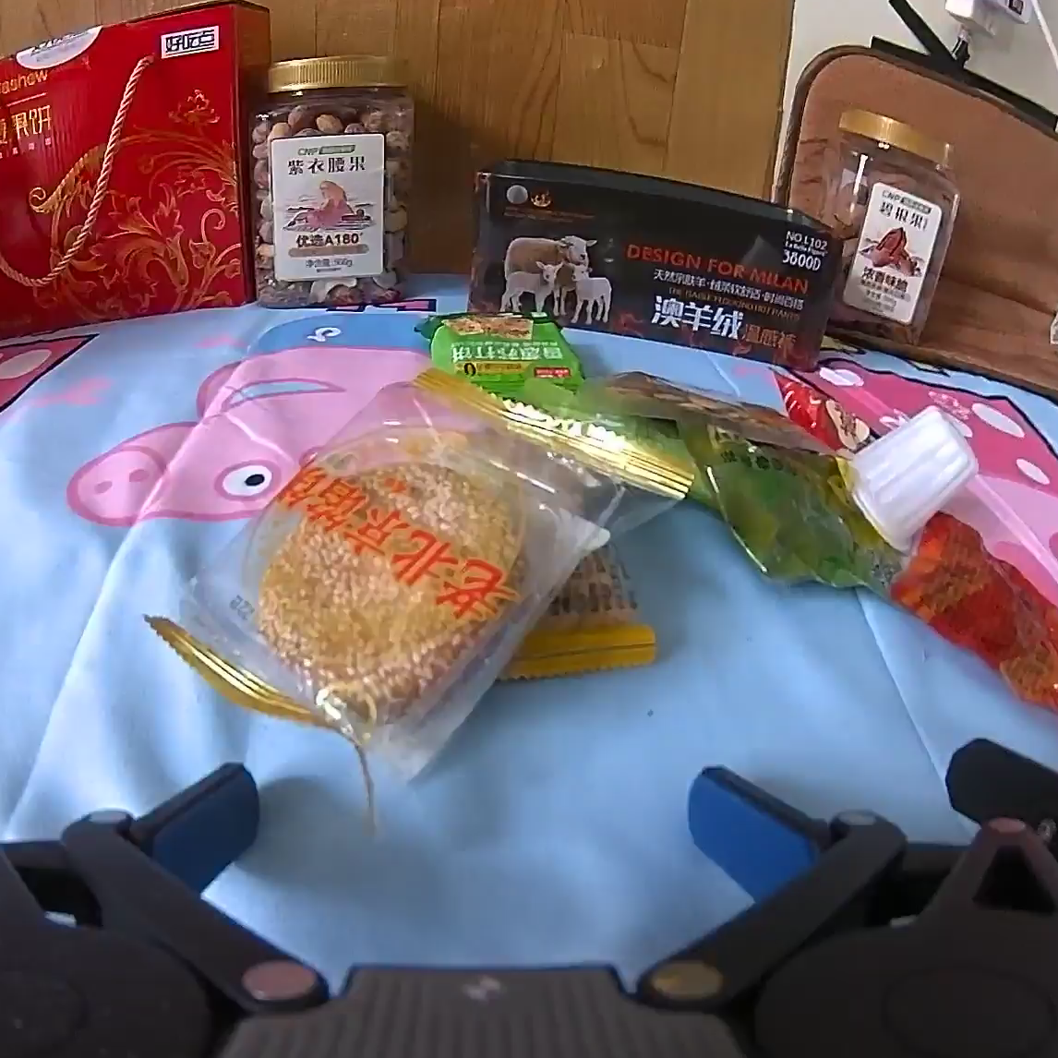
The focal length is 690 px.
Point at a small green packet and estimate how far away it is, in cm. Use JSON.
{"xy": [508, 350], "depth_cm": 28.9}
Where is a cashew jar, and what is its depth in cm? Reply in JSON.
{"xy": [332, 184], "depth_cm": 31.6}
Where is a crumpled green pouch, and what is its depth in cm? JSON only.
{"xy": [780, 507], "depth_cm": 21.1}
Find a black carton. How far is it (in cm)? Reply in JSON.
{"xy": [651, 258], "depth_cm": 31.7}
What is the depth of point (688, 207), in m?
0.295
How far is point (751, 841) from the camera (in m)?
0.114
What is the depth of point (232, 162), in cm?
30.6
